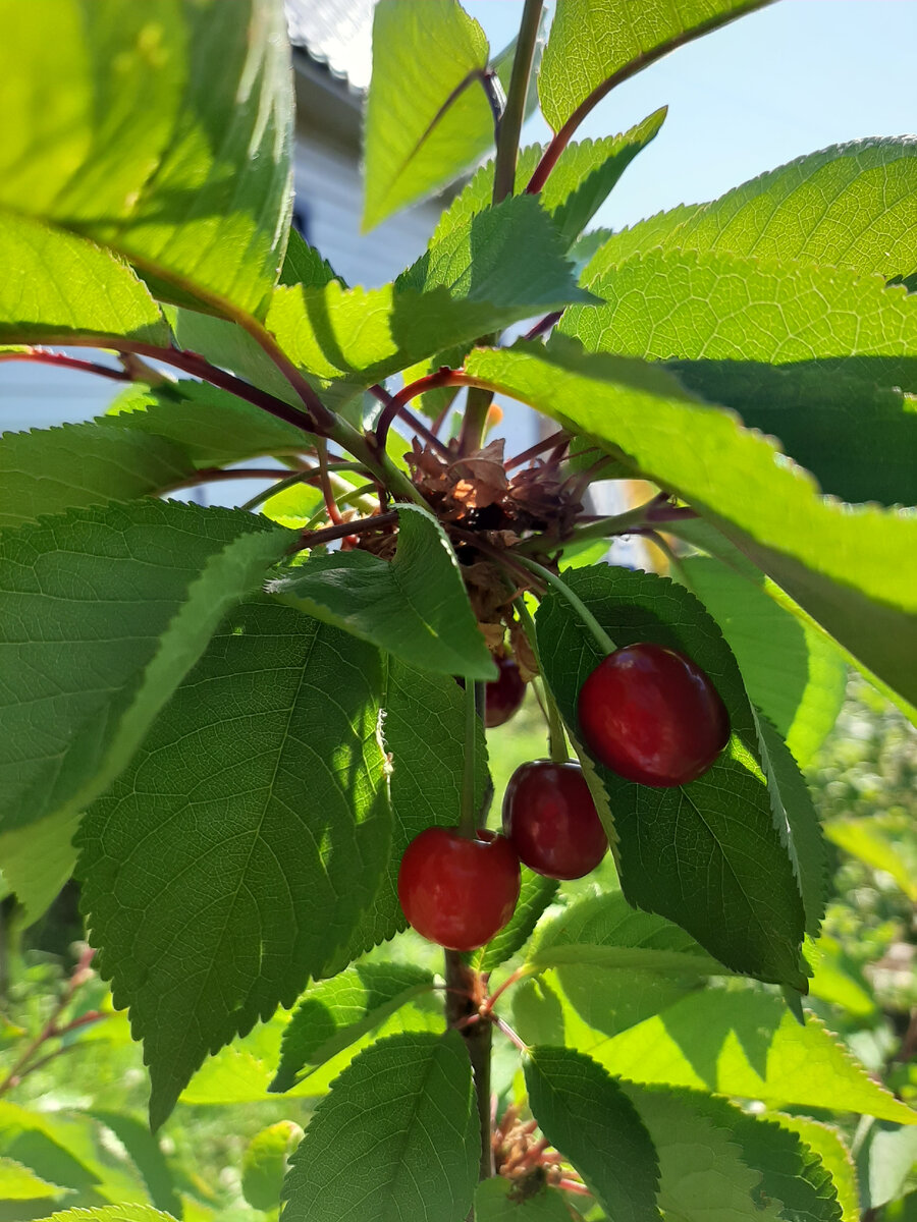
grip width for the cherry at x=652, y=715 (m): 0.021
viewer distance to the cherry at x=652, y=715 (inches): 6.7
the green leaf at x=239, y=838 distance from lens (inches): 6.8
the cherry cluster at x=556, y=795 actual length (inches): 2.3
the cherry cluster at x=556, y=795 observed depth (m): 0.203
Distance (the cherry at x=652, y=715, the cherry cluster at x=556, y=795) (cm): 3.8
